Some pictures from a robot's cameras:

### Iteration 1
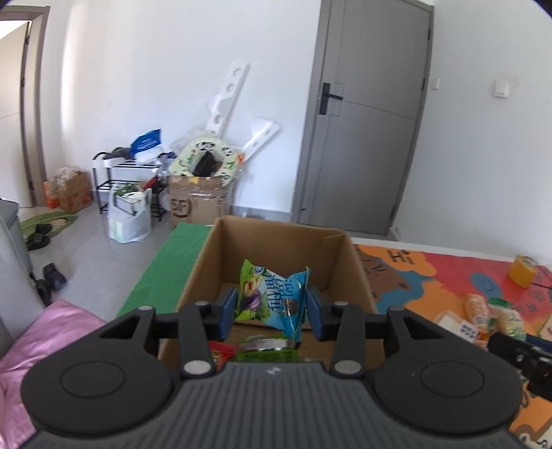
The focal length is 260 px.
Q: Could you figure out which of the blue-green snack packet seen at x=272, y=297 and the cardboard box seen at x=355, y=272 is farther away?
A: the cardboard box
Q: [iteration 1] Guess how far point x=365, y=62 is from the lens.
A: 1.41 meters
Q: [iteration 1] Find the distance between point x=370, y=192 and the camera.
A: 1.88 meters

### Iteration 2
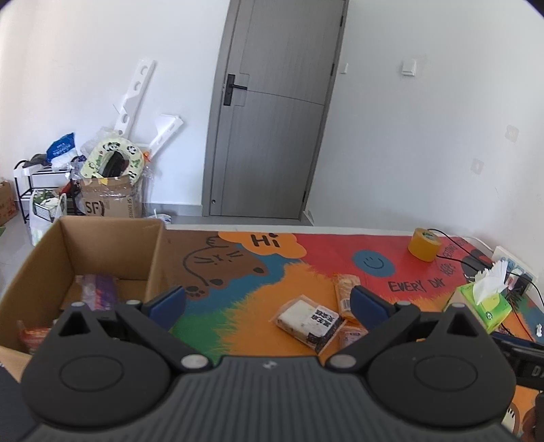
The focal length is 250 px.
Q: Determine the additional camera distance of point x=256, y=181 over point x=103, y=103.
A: 0.60 meters
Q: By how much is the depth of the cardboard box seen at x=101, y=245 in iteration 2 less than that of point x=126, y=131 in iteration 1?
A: 1.41 meters
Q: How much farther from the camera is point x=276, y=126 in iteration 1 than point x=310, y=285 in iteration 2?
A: 1.20 meters
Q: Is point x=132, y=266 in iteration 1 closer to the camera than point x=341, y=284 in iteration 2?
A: no
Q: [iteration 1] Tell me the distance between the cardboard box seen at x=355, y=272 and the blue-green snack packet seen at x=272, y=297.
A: 0.12 meters
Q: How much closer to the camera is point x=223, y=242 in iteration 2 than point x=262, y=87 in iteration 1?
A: 1.09 meters
